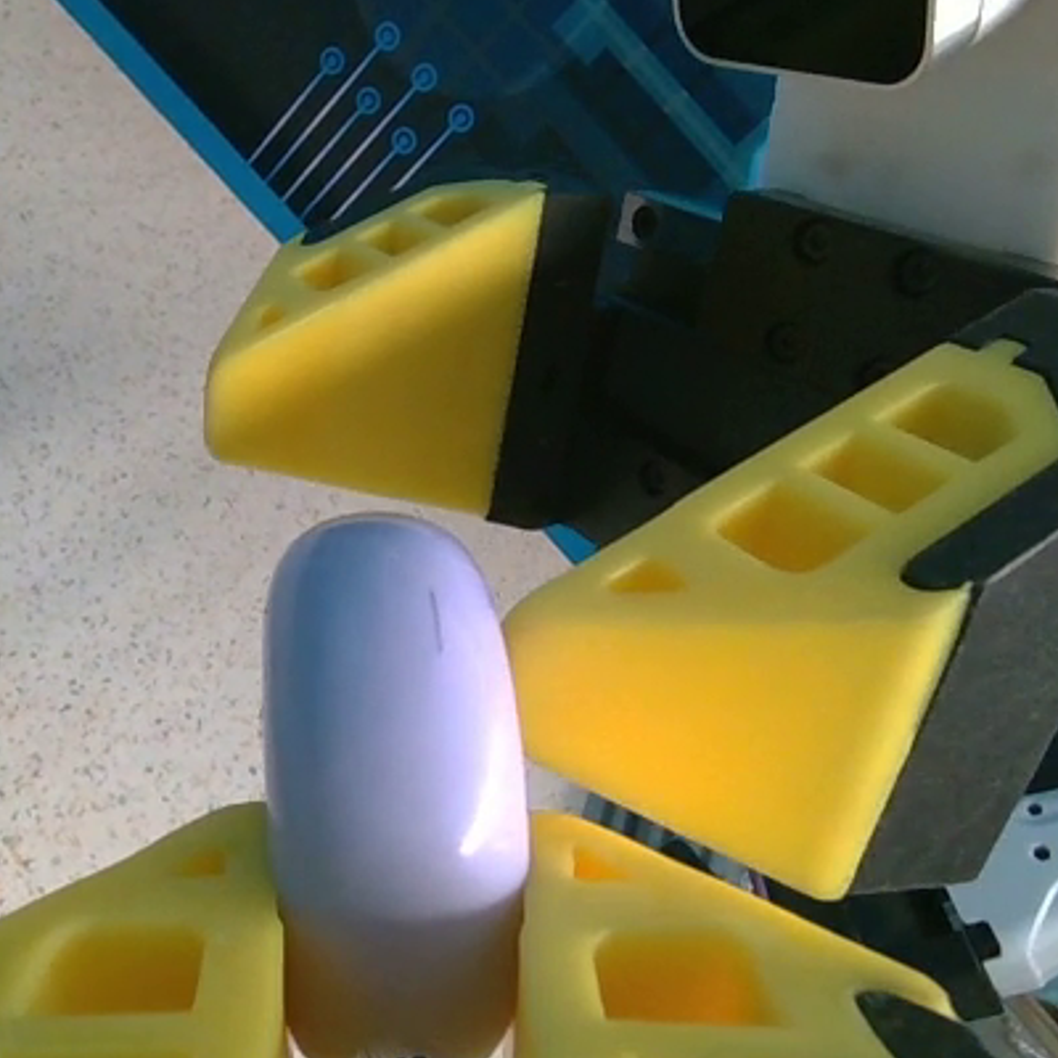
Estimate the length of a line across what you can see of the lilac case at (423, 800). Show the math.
Physical size: about 1.9 cm
Opposite edges: (268, 807), (527, 797)
Size in the image = sqrt((527 - 268)^2 + (807 - 797)^2) = 259 px
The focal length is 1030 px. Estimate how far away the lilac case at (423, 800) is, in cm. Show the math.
Distance from the camera = focal length * physical size / size in the image = 1030 * 1.9 / 259 = 7.6 cm
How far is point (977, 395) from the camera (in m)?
0.104
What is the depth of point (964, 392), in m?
0.105
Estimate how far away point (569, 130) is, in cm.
66.4
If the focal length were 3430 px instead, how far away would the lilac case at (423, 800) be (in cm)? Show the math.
Distance from the camera = focal length * physical size / size in the image = 3430 * 1.9 / 259 = 25.2 cm
